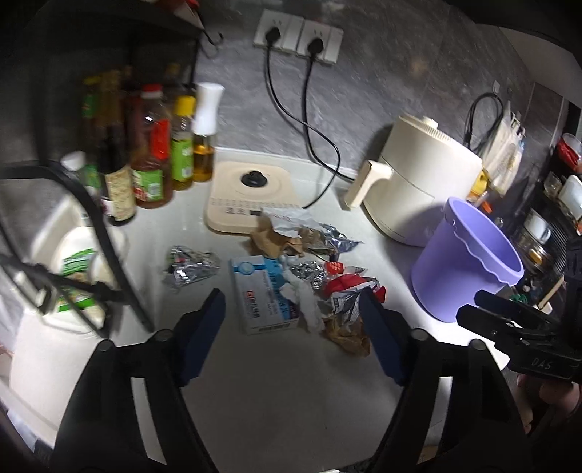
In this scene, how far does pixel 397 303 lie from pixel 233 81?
0.53 metres

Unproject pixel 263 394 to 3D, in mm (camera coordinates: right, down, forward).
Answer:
(-29, 169, 191)

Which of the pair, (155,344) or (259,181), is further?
(259,181)

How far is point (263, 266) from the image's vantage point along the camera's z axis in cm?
29.5

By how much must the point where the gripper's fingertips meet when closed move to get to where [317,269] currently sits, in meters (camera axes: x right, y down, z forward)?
(0.036, 0.014, 0.165)

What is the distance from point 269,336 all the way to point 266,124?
0.43m

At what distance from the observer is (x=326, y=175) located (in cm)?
55.7

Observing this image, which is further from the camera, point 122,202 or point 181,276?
point 122,202

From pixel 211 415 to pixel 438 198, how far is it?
493 mm

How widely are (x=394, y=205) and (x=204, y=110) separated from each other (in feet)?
1.38

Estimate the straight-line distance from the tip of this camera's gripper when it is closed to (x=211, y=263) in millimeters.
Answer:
167

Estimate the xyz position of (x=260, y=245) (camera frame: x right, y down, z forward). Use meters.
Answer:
(-0.040, 0.015, 0.294)

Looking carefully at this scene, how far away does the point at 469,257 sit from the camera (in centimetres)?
23.7

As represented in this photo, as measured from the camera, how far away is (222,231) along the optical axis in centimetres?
35.5

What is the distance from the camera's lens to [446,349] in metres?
0.06

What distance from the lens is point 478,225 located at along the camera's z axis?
0.34 m

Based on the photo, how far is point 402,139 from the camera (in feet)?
1.27

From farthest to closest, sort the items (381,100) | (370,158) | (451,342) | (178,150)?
1. (370,158)
2. (381,100)
3. (178,150)
4. (451,342)

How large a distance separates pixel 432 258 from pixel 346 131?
1.165 feet

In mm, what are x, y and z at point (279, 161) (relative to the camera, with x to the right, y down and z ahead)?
(-25, -172, 520)

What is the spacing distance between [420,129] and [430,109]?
236 millimetres

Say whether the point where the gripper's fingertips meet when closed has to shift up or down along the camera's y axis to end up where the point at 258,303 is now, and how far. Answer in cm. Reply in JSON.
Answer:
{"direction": "down", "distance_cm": 4.7}

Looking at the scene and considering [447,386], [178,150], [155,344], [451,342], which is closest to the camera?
[155,344]

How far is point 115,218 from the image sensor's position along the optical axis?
28.6 cm

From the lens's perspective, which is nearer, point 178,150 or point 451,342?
point 451,342

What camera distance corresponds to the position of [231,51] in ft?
1.09

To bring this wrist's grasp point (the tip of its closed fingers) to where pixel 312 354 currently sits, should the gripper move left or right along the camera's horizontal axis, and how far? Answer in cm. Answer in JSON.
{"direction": "right", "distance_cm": 2.7}
